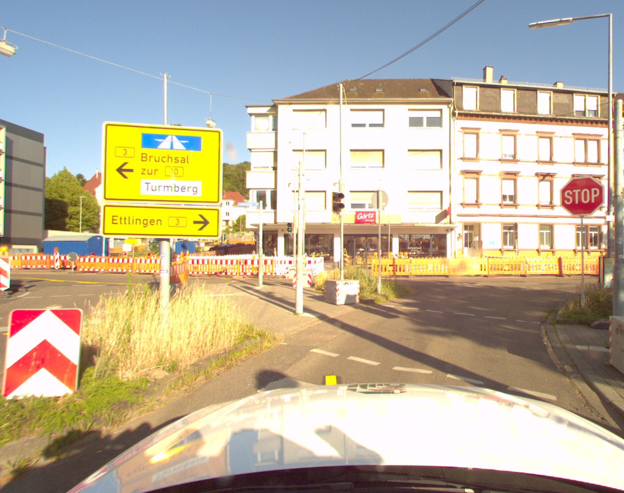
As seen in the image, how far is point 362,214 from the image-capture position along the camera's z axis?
2415 cm

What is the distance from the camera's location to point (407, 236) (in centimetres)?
2931

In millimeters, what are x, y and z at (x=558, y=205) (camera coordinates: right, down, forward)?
(5922, -978, 7687)

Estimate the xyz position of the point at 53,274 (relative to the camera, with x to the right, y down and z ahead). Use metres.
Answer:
(-15.61, 1.75, 25.27)

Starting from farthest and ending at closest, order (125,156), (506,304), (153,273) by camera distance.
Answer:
(153,273)
(506,304)
(125,156)

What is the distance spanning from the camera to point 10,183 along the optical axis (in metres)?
42.9

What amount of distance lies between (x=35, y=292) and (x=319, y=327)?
12352mm

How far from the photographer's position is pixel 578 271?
18.1 metres

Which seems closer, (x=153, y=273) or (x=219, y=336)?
(x=219, y=336)

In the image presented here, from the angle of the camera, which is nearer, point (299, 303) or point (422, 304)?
point (422, 304)

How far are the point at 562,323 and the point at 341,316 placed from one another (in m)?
4.57

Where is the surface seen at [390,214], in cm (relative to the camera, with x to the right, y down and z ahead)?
(582, -230, 2516)

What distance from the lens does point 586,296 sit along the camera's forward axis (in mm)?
7863

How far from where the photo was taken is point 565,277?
16829mm

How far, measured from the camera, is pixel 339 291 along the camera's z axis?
31.1ft

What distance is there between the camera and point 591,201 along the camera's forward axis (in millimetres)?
7122

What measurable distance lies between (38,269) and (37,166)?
2039 cm

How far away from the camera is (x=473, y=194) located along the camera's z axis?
2455cm

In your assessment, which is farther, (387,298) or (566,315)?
(387,298)

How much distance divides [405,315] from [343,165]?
458cm

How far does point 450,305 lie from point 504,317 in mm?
1712

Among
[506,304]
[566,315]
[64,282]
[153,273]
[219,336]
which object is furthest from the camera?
[153,273]

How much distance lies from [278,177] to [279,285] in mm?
13840
